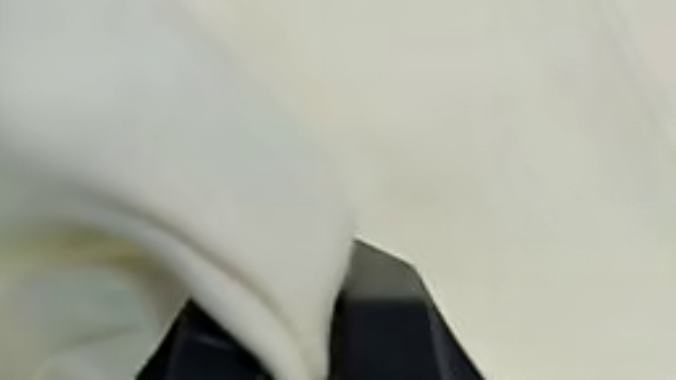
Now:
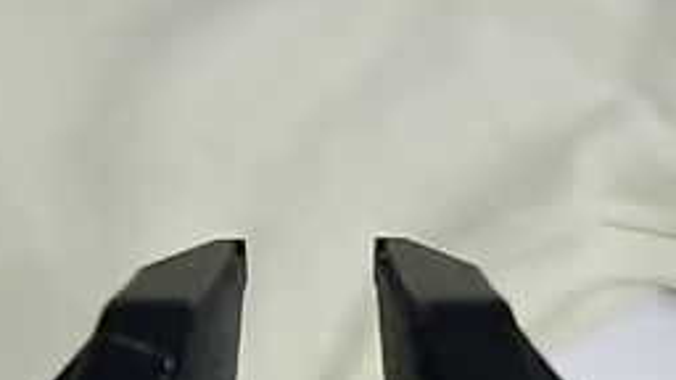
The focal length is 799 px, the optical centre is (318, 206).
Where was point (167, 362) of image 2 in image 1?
on the gripper
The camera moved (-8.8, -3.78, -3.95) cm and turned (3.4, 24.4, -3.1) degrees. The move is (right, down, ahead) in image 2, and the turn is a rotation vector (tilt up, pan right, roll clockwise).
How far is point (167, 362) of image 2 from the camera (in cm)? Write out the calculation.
Match in image 1: it moves with the camera, so can't triangulate
Depth by eye ~ 6.9 cm
